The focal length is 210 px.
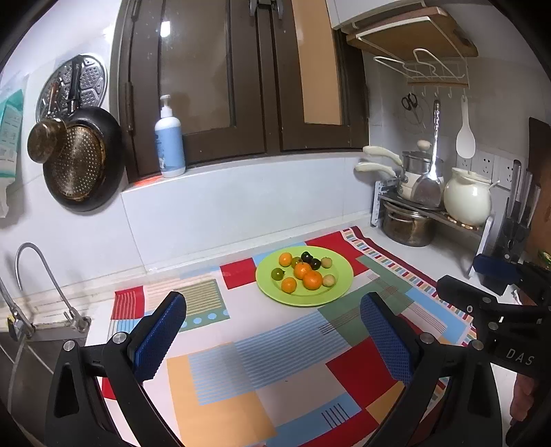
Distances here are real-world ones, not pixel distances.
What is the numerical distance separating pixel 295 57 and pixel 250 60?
131mm

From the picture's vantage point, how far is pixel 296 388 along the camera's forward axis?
23.7 cm

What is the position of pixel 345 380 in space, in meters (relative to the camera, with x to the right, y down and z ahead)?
(0.103, 0.212, 0.238)

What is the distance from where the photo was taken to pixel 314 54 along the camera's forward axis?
46.4cm

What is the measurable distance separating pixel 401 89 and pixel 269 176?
560mm

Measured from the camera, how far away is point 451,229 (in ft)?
1.78

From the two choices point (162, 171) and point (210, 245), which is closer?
point (162, 171)

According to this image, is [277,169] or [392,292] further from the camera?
[277,169]

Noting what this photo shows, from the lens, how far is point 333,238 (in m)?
0.60

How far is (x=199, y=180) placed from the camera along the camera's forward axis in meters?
0.42

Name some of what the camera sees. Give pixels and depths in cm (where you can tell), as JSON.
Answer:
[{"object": "tap", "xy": [53, 279]}, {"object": "pan", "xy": [83, 162]}, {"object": "colourful patchwork mat", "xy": [276, 351], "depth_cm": 30.1}, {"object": "green plate", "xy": [339, 289], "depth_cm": 40.1}, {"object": "white jar", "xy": [468, 199]}, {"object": "green fruit", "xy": [277, 274], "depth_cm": 45.0}]

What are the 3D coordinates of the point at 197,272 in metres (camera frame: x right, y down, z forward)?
(-0.181, 0.094, 0.476)

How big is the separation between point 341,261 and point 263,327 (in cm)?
24.6

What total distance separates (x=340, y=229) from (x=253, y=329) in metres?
0.41

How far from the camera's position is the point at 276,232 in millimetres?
556

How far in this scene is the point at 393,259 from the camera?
1.633 ft

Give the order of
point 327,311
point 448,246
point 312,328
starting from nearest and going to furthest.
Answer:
point 312,328
point 327,311
point 448,246

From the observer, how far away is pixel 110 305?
1.259ft
